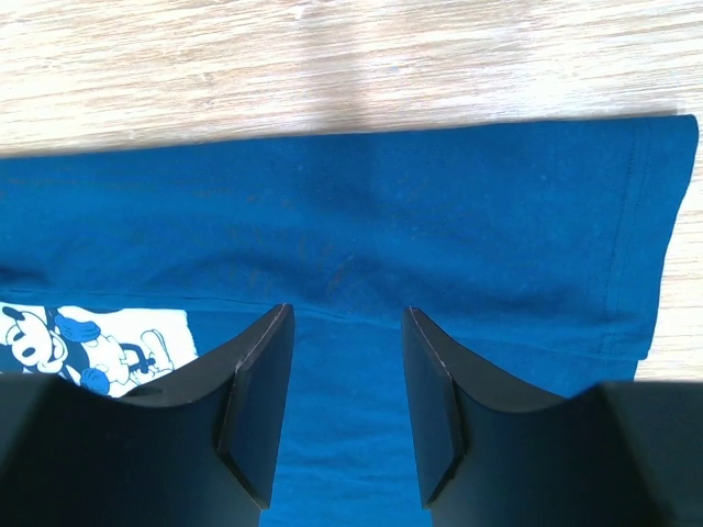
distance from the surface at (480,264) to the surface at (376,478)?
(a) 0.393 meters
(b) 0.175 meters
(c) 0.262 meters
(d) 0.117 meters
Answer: b
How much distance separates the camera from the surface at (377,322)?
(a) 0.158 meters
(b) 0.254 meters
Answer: b
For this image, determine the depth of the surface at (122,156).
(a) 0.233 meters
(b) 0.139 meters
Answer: a
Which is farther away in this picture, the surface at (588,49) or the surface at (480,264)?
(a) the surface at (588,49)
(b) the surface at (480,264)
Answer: b
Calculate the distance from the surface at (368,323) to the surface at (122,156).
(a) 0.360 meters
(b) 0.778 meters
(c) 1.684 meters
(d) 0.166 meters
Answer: d
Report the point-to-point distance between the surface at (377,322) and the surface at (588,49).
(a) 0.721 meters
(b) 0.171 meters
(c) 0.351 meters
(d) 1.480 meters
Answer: b
